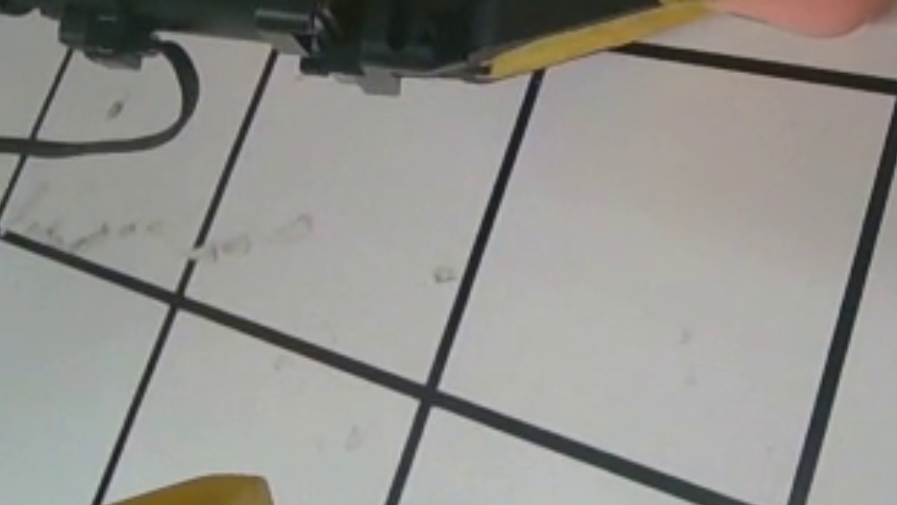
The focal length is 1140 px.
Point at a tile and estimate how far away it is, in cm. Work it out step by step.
Location: (650, 318)
Edge pixels: (612, 451), (723, 72)
Size in the image = √((723 − 612)² + (451 − 72)²) = 395 px
Physical size ≈ 9.5 cm
Distance = focal length × physical size / size in the image = 1140 × 9.5 / 395 = 27.4 cm
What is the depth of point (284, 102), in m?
0.35
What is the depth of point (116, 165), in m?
0.38
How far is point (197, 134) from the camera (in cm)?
36.2
